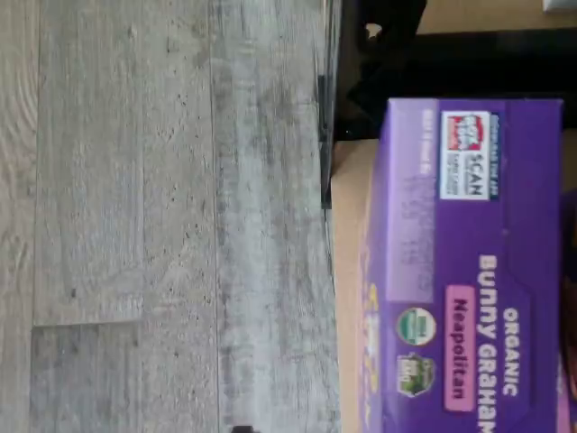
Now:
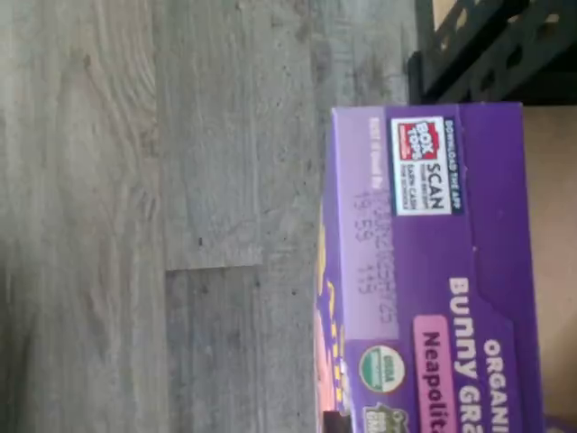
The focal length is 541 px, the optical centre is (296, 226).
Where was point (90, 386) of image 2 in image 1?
out of view
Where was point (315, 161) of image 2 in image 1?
[210, 201]
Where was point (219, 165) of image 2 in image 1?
[100, 206]
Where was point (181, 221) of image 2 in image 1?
[54, 269]
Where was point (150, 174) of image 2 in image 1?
[24, 216]
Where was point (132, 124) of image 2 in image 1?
[9, 161]
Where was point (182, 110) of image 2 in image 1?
[64, 145]
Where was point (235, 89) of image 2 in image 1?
[123, 121]
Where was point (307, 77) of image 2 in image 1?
[204, 106]
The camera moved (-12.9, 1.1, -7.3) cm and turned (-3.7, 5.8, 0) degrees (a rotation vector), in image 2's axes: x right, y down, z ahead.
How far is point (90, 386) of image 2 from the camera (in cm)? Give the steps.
In image 1: out of view, so can't triangulate
Depth by eye ≈ 45.8 cm
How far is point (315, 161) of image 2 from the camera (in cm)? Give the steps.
In image 1: (210, 201)
Lens distortion: small
Corrected for the turn = (210, 201) rotated by (3.7, -5.8, 0) degrees = (152, 165)
Disparity in x = 152 - 315 = -163 px
Pixels from centre = 152 - 296 = -144 px
Depth = (focal length × move right - pixels from centre × move ahead) / disparity = (541 × (-12.9) - (-144) × (-7.3)) / (-163) = (-6978.9 - 1051.2) / (-163) = -8030.1 / (-163) = 49.3 cm
